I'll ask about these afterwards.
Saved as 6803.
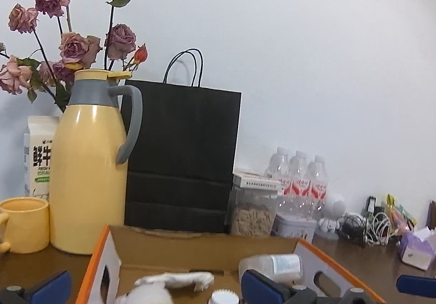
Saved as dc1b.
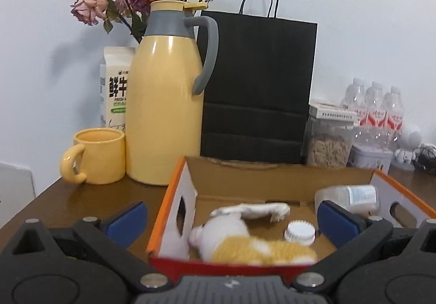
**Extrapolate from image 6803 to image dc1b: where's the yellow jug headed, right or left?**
right

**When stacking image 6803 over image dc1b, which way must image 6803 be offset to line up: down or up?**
up

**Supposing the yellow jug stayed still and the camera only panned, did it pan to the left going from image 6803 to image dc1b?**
yes

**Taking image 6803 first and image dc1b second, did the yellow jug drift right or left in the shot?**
right

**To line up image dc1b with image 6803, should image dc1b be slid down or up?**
down

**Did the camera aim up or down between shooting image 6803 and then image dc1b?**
down

